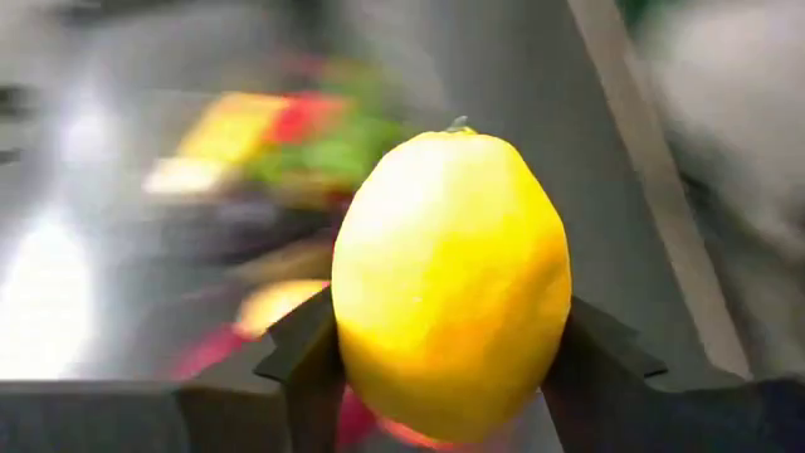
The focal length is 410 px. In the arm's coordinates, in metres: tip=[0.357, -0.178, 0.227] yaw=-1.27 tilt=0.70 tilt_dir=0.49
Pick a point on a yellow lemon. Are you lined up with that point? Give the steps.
Yellow lemon: at (449, 283)
Spot straight below the gripper: (442, 301)
Offset right in the image ~ 0.004 m
Offset up in the image ~ -0.003 m
Image right, in the arm's axes = (cos(yaw), sin(yaw)) = (cos(-1.27), sin(-1.27)) = (0.296, -0.955)
Image up, in the arm's axes = (-sin(yaw), cos(yaw)) = (0.955, 0.296)
Move = offset right * image right + offset up * image up = 0.004 * (0.296, -0.955) + (-0.003) * (0.955, 0.296) = (-0.002, -0.005) m
Target = tip + move = (0.357, -0.178) + (-0.002, -0.005) = (0.355, -0.183) m
Length of the move = sqrt((-0.002)**2 + (-0.005)**2) = 0.005 m
Lined up (within 0.02 m)? 0.005 < 0.02, so yes
